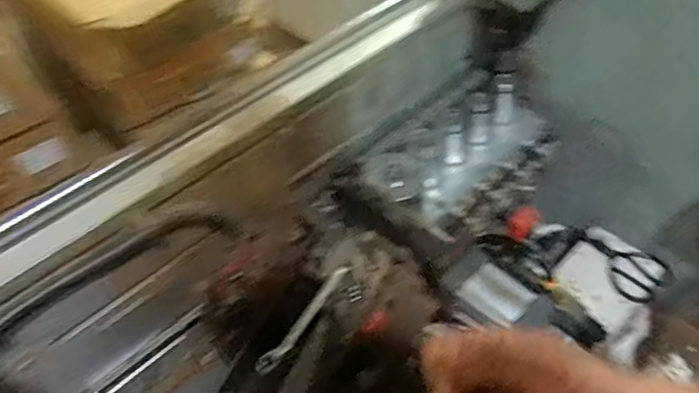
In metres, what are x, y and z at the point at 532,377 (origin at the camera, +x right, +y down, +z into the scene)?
(0.101, 0.100, 0.312)

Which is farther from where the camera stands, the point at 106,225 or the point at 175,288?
the point at 175,288

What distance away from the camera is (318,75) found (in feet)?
2.610

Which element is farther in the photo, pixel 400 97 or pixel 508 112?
pixel 508 112

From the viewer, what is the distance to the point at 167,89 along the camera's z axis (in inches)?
61.41

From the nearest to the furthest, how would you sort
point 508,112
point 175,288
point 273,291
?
point 273,291
point 175,288
point 508,112

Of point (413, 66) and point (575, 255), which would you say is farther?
point (575, 255)

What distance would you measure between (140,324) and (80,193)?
249 millimetres

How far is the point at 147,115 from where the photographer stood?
61.63 inches

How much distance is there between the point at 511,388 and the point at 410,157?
2.130 ft

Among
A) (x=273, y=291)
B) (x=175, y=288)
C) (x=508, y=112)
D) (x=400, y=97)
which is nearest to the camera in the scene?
(x=273, y=291)

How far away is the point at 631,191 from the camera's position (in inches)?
39.04

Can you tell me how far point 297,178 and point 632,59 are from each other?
541mm

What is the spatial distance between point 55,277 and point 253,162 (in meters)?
0.241

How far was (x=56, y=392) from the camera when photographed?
0.770m

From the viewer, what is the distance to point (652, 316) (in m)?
1.061

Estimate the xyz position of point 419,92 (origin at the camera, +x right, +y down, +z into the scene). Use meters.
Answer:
(0.117, -0.169, 0.954)

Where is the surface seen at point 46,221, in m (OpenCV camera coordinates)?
(-0.286, 0.025, 0.628)

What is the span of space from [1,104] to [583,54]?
112.9cm

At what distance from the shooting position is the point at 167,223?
69.3cm

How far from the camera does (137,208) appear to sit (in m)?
0.672

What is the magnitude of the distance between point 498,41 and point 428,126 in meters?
0.186

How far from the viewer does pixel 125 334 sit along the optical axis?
0.819m
